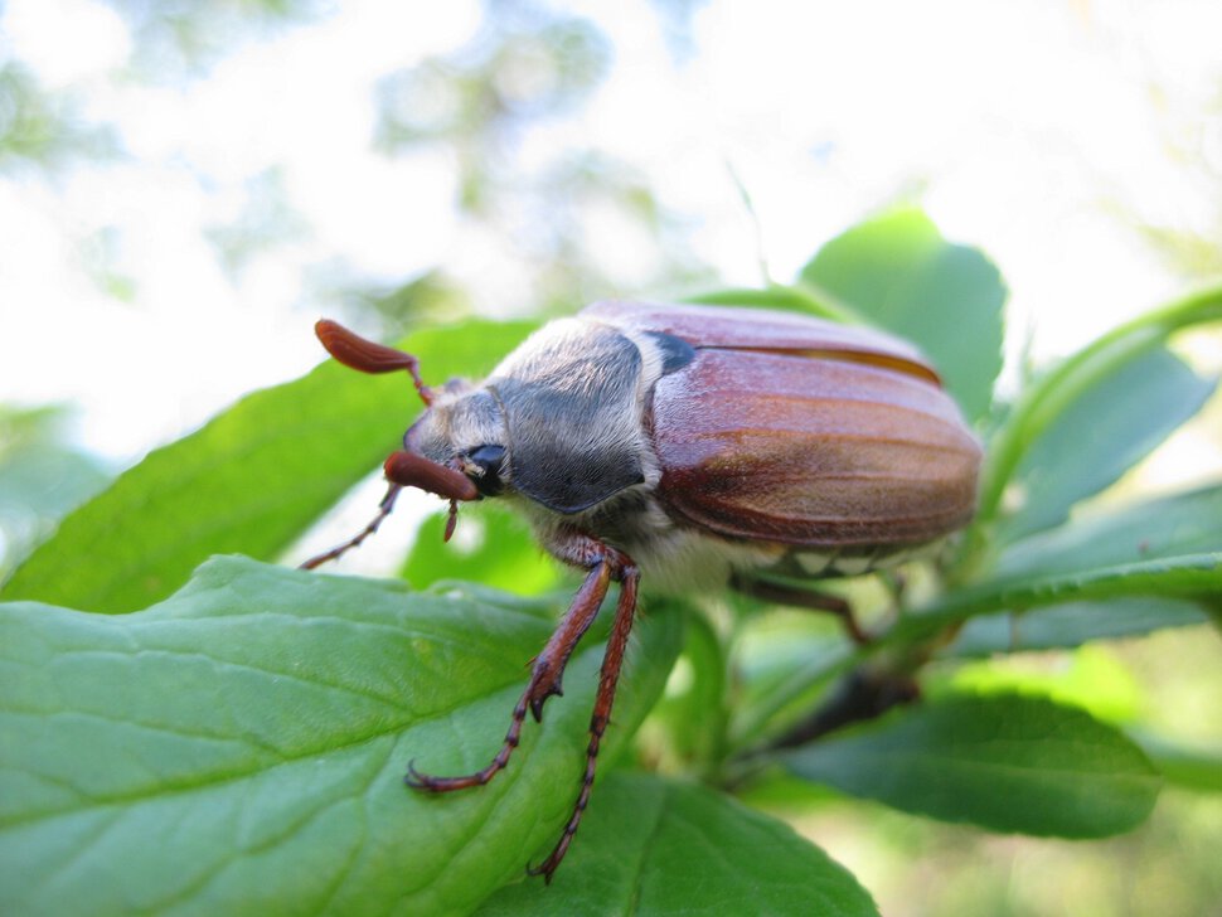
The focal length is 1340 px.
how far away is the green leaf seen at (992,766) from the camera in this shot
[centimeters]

Around 7.6 cm

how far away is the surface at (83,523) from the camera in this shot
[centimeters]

Around 7.3 cm

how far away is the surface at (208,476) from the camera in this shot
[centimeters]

Around 7.8 cm

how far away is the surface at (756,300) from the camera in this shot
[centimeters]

Around 9.2 cm

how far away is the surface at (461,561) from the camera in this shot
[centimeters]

Around 9.5 cm

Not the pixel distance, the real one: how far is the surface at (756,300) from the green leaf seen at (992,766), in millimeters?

Around 34 mm

